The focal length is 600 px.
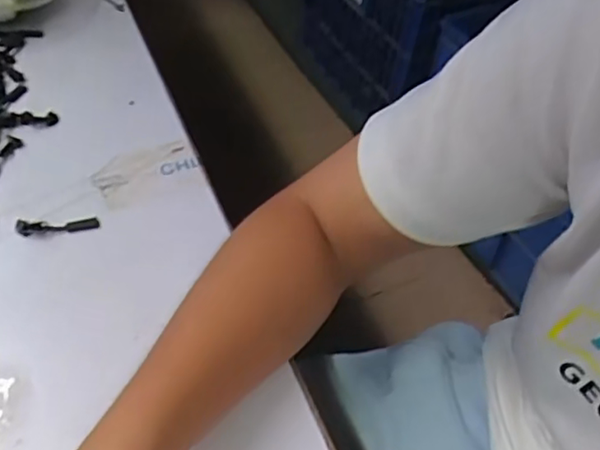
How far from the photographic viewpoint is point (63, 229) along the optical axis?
17.18 inches

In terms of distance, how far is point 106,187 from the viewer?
0.471m

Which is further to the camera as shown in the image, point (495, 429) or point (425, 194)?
point (495, 429)

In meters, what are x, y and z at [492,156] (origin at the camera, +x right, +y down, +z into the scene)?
(0.088, -0.031, 0.286)

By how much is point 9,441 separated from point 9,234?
0.162 meters

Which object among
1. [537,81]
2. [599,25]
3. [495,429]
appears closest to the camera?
[599,25]

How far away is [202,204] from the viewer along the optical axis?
46.7cm

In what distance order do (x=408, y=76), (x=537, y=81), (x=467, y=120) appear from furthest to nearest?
(x=408, y=76)
(x=467, y=120)
(x=537, y=81)

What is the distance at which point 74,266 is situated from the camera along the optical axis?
1.372 feet

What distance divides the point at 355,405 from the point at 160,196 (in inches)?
8.72

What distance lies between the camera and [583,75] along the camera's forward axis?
0.803ft

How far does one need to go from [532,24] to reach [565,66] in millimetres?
31

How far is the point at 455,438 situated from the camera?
44.2cm

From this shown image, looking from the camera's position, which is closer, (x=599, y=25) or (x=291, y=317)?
(x=599, y=25)

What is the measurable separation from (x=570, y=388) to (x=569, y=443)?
1.40 inches

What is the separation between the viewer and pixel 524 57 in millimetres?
266

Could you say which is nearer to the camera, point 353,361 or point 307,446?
point 307,446

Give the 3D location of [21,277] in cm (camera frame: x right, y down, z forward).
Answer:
(-19.6, 3.7, 40.5)

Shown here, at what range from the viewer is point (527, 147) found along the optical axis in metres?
0.278

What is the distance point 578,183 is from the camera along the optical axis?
0.271 meters

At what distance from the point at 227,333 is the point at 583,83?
208 mm

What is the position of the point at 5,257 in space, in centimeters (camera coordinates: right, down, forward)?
(-21.4, 2.3, 41.7)

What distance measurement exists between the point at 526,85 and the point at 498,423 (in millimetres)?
256
